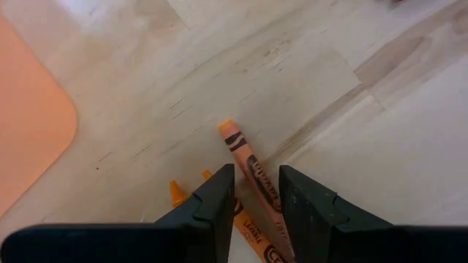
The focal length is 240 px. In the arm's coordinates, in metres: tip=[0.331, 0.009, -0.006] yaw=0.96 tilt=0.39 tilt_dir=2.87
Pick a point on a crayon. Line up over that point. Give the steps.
Crayon: pixel (229, 131)
Going straight down, the gripper lands at: (258, 174)
Error right in the picture ≈ -0.013 m
Error up in the picture ≈ 0.020 m
Picture right, in the arm's axes = (cos(yaw), sin(yaw)) = (cos(0.96), sin(0.96)) = (0.574, 0.819)
Picture up, in the arm's axes = (-sin(yaw), cos(yaw)) = (-0.819, 0.574)
Move = error right × picture right + error up × picture up = -0.013 × (0.574, 0.819) + 0.020 × (-0.819, 0.574) = (-0.024, 0.001) m
Goal = tip + move = (0.331, 0.009) + (-0.024, 0.001) = (0.307, 0.010) m
Length of the move = √((-0.024)² + 0.001²) = 0.024 m
Lined up already (within 0.02 m)? 0.024 ≥ 0.02, so no
